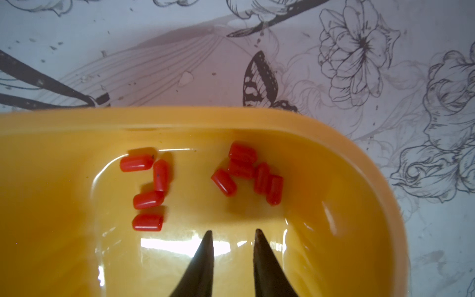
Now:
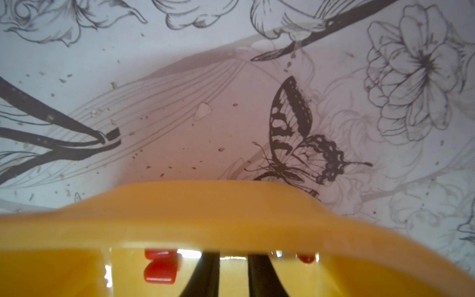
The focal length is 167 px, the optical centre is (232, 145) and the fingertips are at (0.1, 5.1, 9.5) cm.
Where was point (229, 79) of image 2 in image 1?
[209, 52]
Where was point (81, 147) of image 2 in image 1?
[71, 110]
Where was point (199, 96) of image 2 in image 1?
[182, 65]
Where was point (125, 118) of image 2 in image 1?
[114, 84]
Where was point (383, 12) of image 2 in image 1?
[331, 2]
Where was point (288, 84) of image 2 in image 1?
[258, 57]
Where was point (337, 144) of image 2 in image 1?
[298, 109]
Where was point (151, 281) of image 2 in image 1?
[139, 229]
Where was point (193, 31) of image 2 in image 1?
[177, 8]
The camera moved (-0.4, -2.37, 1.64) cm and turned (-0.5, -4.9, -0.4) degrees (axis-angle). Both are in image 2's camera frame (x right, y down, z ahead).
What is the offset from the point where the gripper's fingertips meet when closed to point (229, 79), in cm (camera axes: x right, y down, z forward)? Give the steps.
Match in image 1: (209, 52)
Lens distortion: small
With the camera's turn undone = (209, 52) rotated by (0.5, 4.9, 0.4) degrees = (224, 51)
Disparity in y = 51 - 79 = -28 px
Pixels from centre = 51 - 145 = -94 px
Depth = (focal length × move down - pixels from centre × move ahead) / disparity = (167 × (-2.37) - (-94) × 1.64) / (-28) = (-395.79 - (-154.16)) / (-28) = -241.63 / (-28) = 8.6 cm
Right of the camera ≈ -0.2 cm
Down from the camera ≈ -3.2 cm
Offset = (right, down, depth) - fingertips = (-0.2, -3.2, 8.6) - (0.1, 5.1, 9.5) = (-0.3, -8.3, -0.9) cm
Is that point where the fingertips would close? no
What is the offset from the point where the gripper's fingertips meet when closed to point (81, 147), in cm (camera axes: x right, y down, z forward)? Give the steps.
Match in image 1: (71, 110)
Lens distortion: small, but non-square pixels can throw off triangulation
Depth ≈ 10.0 cm
Right of the camera = (x - centre x) × depth / focal length = (81 - 232) × 10.0 / 167 = -9.0 cm
Down from the camera = (y - centre y) × depth / focal length = (147 - 145) × 10.0 / 167 = 0.1 cm
Offset = (right, down, depth) - fingertips = (-9.0, 0.1, 10.0) - (0.1, 5.1, 9.5) = (-9.1, -5.0, 0.5) cm
Is that point where the fingertips would close? no
